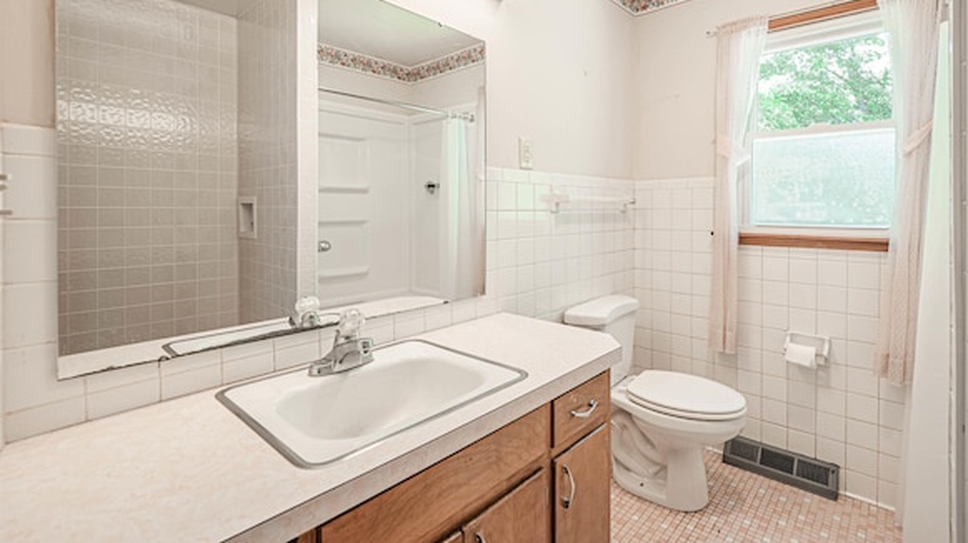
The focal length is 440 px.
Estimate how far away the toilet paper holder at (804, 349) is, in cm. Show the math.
Edges: (784, 349), (830, 349)
True size ≈ 20.8 cm
Apparent size = 830 − 784 = 46 px
Distance = focal length × true size / apparent size = 440 × 20.8 / 46 = 199.0 cm
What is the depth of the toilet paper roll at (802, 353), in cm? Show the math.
Edges: (784, 352), (816, 358)
True size ≈ 14.2 cm
Apparent size = √((816 − 784)² + (358 − 352)²) = 33 px
Distance = focal length × true size / apparent size = 440 × 14.2 / 33 = 189.3 cm
